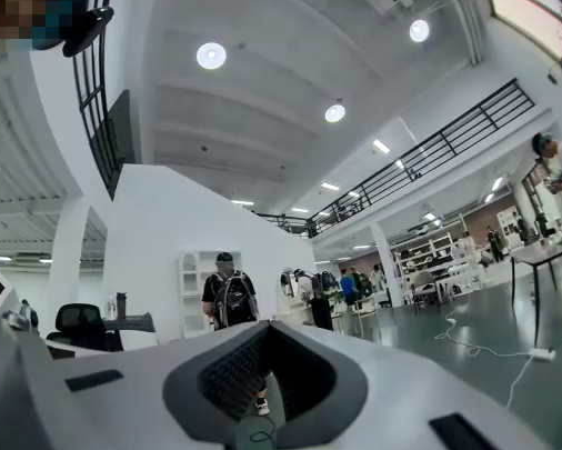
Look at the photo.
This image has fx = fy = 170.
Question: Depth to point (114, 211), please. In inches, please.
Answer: 78.3 in

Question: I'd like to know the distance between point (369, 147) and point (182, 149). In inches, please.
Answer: 275.9 in

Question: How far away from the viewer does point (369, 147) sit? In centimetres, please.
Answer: 607.5 cm

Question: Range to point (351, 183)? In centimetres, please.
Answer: 825.6 cm

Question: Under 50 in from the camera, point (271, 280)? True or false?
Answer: False

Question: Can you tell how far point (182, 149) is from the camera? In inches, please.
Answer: 206.5 in

